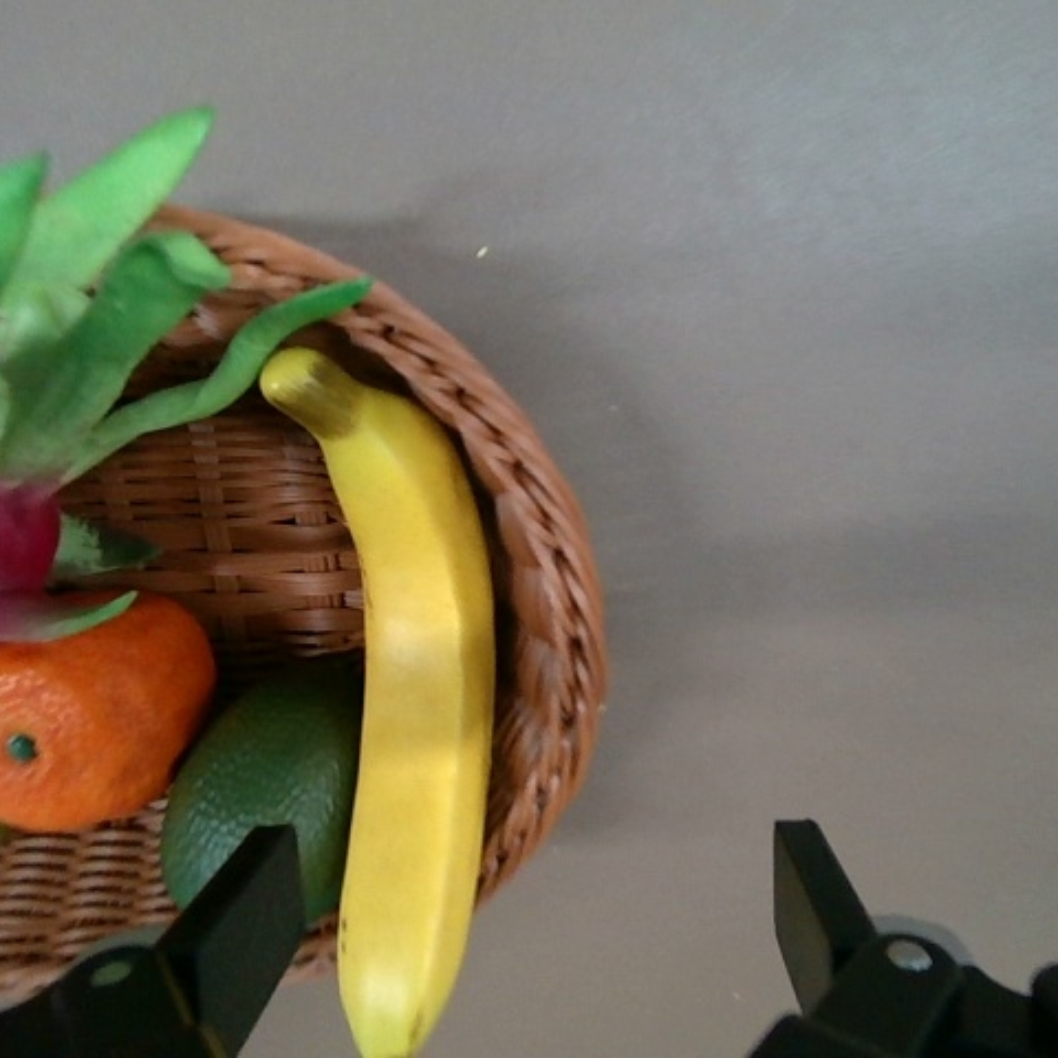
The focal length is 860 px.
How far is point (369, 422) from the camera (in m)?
0.226
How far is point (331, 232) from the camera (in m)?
0.273
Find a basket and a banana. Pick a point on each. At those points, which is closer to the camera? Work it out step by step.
Basket: pixel (228, 490), depth ≈ 27.9 cm
Banana: pixel (391, 457), depth ≈ 23.1 cm
Depths: 23.1 < 27.9
Answer: banana
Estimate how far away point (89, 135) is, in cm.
26.1
